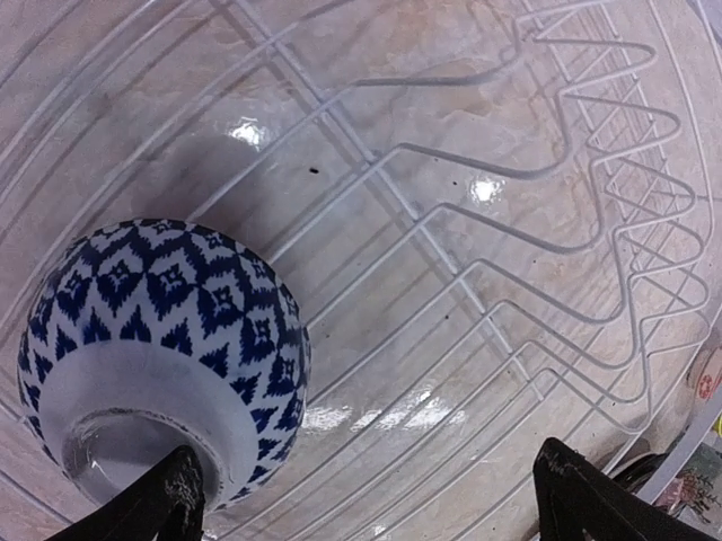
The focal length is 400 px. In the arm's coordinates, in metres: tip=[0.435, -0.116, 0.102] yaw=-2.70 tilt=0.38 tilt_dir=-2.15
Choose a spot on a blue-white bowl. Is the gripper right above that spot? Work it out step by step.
Blue-white bowl: pixel (164, 343)
Spot straight below the gripper: (298, 334)
Error right in the picture ~ -0.045 m
Error up in the picture ~ 0.035 m, ignoring height (the point only appears below the landing spot because of the viewpoint)
Picture right, in the arm's axes = (cos(yaw), sin(yaw)) = (cos(-2.70), sin(-2.70)) = (-0.904, -0.427)
Picture up, in the arm's axes = (-sin(yaw), cos(yaw)) = (0.427, -0.904)
Move = error right * picture right + error up * picture up = -0.045 * (-0.904, -0.427) + 0.035 * (0.427, -0.904) = (0.056, -0.012) m
Target = tip + move = (0.435, -0.116) + (0.056, -0.012) = (0.491, -0.128) m
Length of the move = sqrt(0.056**2 + (-0.012)**2) = 0.057 m
Lined up (within 0.02 m)? 0.057 >= 0.02, so no
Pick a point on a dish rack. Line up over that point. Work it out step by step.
Dish rack: pixel (500, 273)
Spot straight below the gripper: (298, 334)
Error right in the picture ~ 0.109 m
Error up in the picture ~ 0.017 m
Picture right, in the arm's axes = (cos(yaw), sin(yaw)) = (cos(-2.70), sin(-2.70)) = (-0.904, -0.427)
Picture up, in the arm's axes = (-sin(yaw), cos(yaw)) = (0.427, -0.904)
Move = error right * picture right + error up * picture up = 0.109 * (-0.904, -0.427) + 0.017 * (0.427, -0.904) = (-0.091, -0.062) m
Target = tip + move = (0.435, -0.116) + (-0.091, -0.062) = (0.344, -0.178) m
Length of the move = sqrt((-0.091)**2 + (-0.062)**2) = 0.110 m
Lined up before the move (within 0.02 m)? 0.110 >= 0.02, so no
